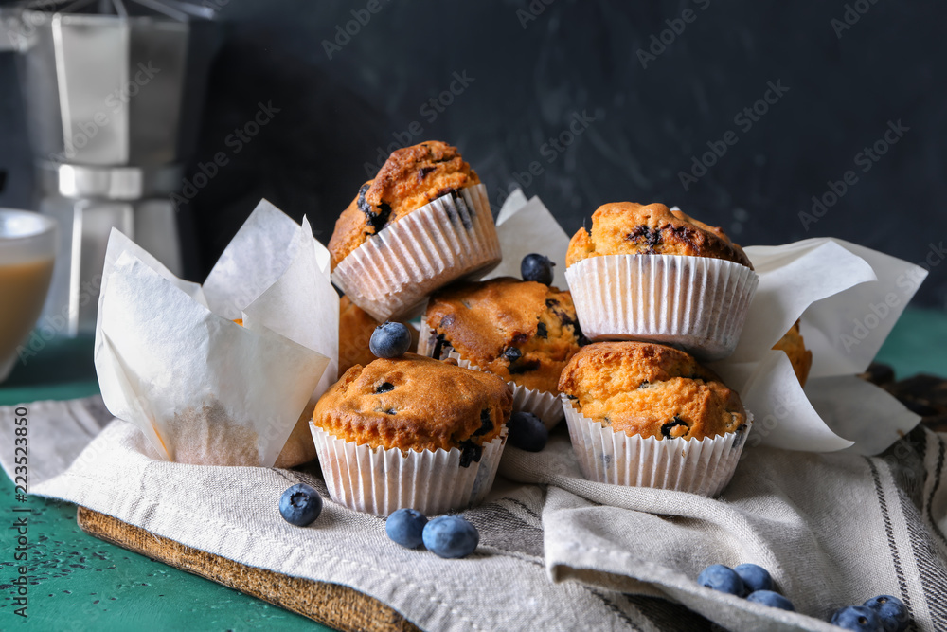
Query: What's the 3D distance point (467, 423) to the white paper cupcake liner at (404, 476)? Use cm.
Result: 2.9 centimetres
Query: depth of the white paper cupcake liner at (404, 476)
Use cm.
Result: 42.8 centimetres
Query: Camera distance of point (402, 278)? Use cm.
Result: 49.4 centimetres
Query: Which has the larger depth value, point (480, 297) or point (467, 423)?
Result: Point (480, 297)
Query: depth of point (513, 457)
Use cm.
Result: 47.0 centimetres
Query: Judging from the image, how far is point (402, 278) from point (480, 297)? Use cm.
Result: 3.3 centimetres
